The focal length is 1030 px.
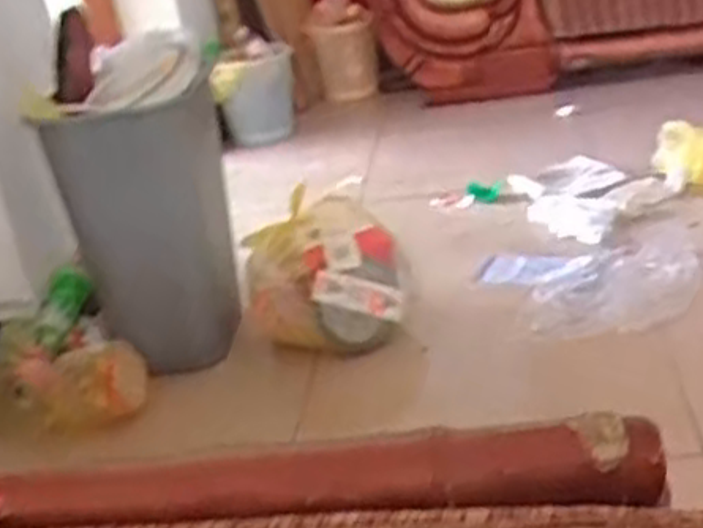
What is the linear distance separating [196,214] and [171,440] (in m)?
0.418

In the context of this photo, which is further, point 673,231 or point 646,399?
point 673,231

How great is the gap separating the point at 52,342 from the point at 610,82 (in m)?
1.527

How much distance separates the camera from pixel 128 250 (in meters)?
1.817

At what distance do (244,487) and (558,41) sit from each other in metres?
2.064

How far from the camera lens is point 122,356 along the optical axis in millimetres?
1647

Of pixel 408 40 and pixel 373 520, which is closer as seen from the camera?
pixel 373 520

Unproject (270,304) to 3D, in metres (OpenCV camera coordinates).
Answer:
(-0.139, 0.070, 1.795)

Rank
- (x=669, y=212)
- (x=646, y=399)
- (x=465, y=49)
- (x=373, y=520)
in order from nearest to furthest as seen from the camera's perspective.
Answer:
(x=373, y=520), (x=646, y=399), (x=669, y=212), (x=465, y=49)

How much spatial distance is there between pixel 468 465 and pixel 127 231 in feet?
3.799

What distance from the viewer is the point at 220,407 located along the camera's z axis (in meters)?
1.631

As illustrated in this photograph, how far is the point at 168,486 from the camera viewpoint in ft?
2.551

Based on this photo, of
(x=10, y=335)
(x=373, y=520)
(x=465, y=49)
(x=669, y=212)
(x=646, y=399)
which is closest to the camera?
(x=373, y=520)

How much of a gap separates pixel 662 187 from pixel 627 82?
488 millimetres

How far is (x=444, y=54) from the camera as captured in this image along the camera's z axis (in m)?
2.723

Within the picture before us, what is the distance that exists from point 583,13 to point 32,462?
1.643m

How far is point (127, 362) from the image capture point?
163.6 centimetres

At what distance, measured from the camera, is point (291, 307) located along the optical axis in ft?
5.762

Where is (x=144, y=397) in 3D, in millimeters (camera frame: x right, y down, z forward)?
(-322, 208, 1623)

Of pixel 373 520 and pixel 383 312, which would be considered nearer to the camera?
pixel 373 520

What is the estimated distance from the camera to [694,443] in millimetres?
1548

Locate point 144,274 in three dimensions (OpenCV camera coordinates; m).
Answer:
(-0.366, 0.018, 1.851)

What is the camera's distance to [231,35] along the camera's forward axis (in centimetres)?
280.2
